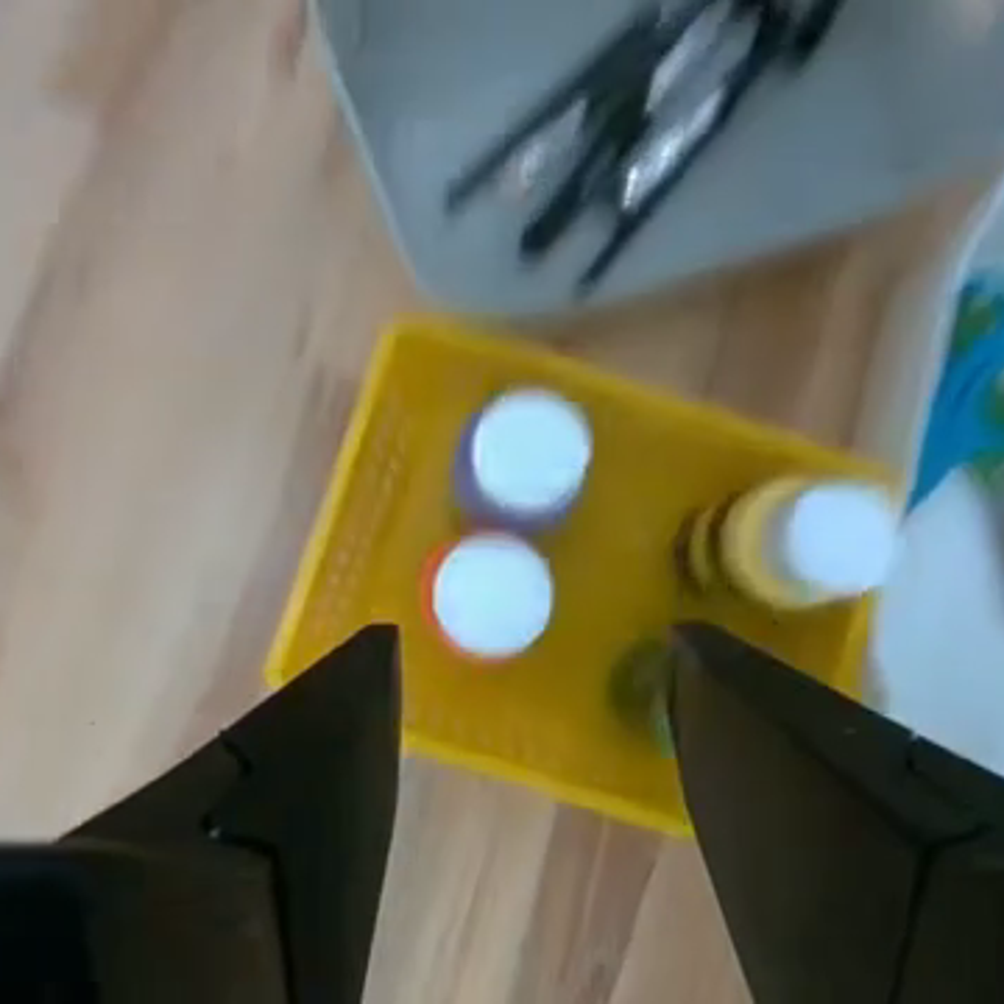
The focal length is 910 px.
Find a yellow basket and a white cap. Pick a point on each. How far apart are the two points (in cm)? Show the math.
Yellow basket: at (511, 720), depth ~ 29.6 cm
White cap: at (495, 581), depth ~ 20.4 cm
Gap across the image ~ 5.3 cm
Depth gap = 29.6 - 20.4 = 9.2 cm
Distance = sqrt(gap across the image**2 + depth gap**2) = sqrt(5.3**2 + 9.2**2) = 10.6 cm
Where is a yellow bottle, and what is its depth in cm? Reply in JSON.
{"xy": [799, 539], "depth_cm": 20.5}
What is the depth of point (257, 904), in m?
0.053
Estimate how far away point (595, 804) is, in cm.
24.3
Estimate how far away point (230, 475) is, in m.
0.304
